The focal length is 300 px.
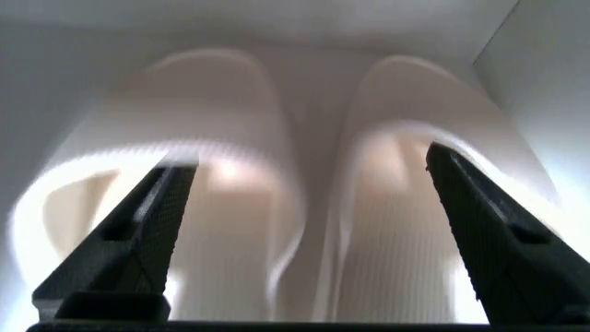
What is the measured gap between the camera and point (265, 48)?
0.864 feet

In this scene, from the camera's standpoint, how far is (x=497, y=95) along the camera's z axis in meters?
0.208

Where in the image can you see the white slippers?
(282,198)
